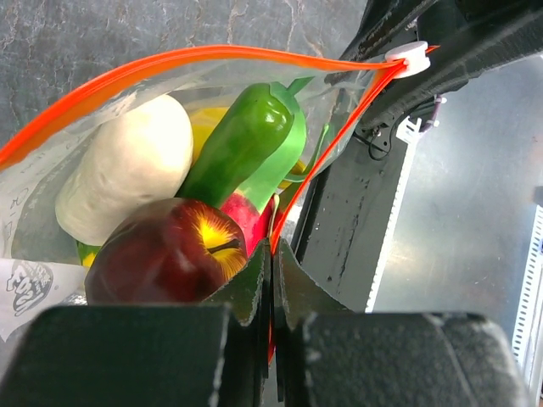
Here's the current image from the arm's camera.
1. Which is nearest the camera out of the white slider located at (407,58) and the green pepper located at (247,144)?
white slider
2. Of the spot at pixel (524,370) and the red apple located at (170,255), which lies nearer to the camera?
red apple located at (170,255)
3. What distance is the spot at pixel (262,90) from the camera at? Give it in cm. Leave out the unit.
15.5
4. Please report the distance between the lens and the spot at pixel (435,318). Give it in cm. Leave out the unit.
3.4
